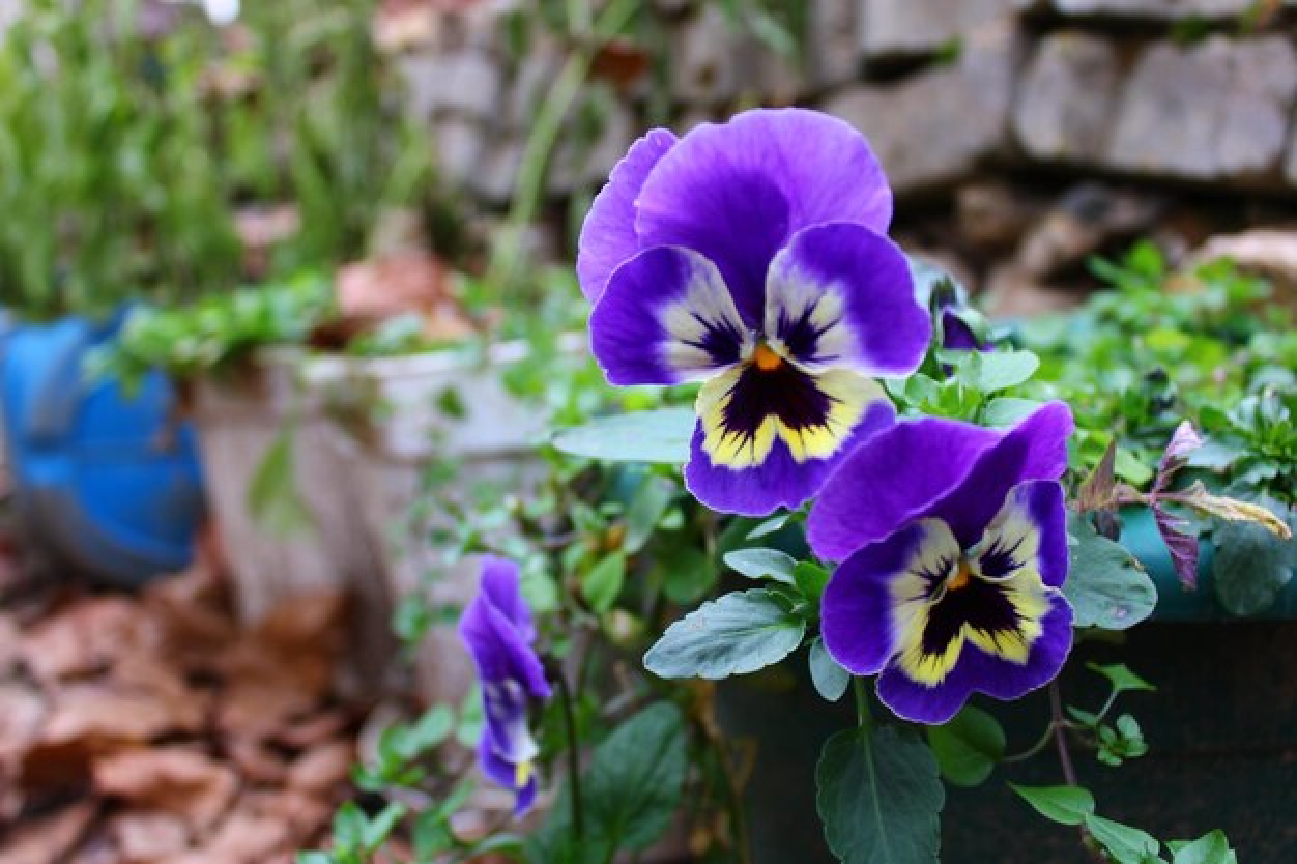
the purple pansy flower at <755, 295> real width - 2.1 inches.
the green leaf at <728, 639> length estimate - 1.0 inches.
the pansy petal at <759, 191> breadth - 1.6 inches.
